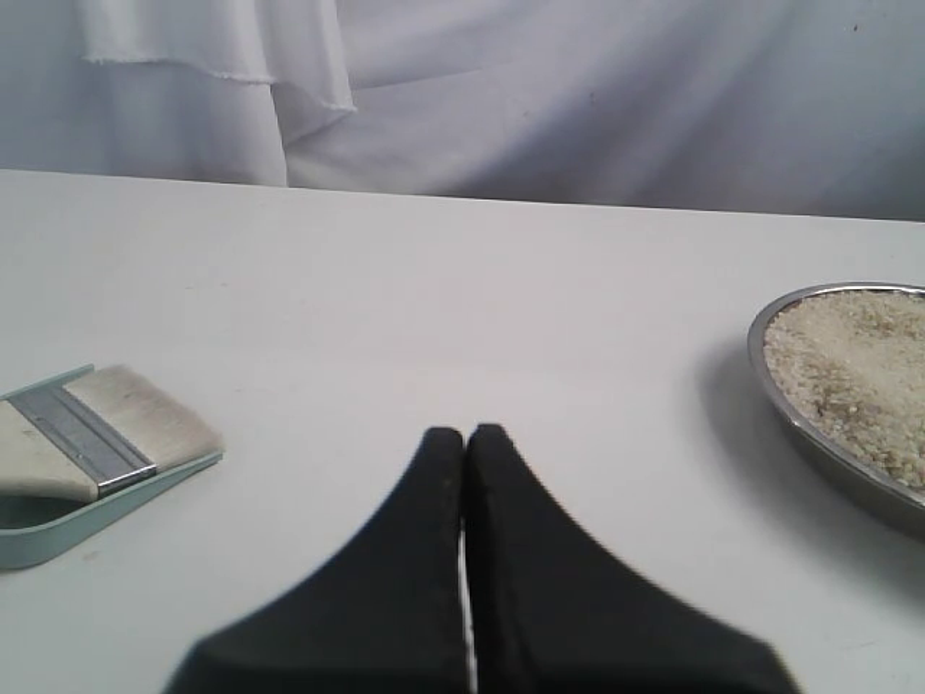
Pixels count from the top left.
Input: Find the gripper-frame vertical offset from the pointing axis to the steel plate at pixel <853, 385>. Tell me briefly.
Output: The gripper should go 10.1 cm down.
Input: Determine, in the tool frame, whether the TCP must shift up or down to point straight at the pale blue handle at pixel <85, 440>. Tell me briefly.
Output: Go down.
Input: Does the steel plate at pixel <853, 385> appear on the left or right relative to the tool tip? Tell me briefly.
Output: For the steel plate at pixel <853, 385>, it's right.
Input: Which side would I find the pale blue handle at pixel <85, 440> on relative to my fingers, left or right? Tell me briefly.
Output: It's left for the pale blue handle at pixel <85, 440>.
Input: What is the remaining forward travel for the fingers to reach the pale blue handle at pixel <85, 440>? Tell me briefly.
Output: Estimated 21.1 cm.
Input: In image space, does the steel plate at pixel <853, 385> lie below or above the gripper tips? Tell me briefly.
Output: In the image, the steel plate at pixel <853, 385> is above the gripper tips.
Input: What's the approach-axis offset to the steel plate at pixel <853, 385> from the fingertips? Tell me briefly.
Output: 25.2 cm ahead.
